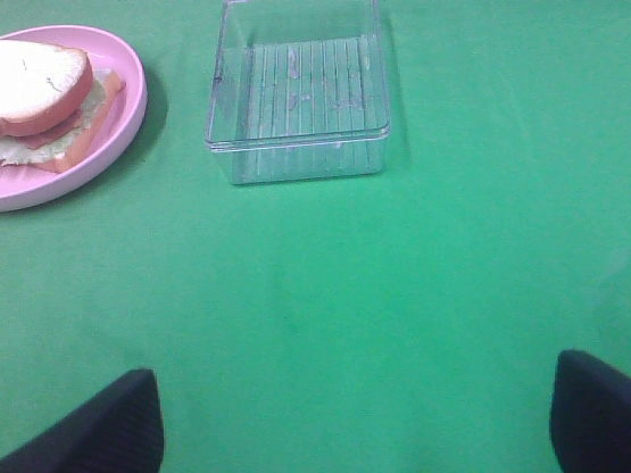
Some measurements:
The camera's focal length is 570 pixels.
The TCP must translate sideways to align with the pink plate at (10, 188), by 25.2 cm left.
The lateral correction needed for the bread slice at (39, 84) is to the left.
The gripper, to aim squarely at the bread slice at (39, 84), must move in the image up.
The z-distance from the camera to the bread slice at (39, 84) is 44.2 cm.
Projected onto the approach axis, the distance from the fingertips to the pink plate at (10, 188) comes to 33.6 cm.
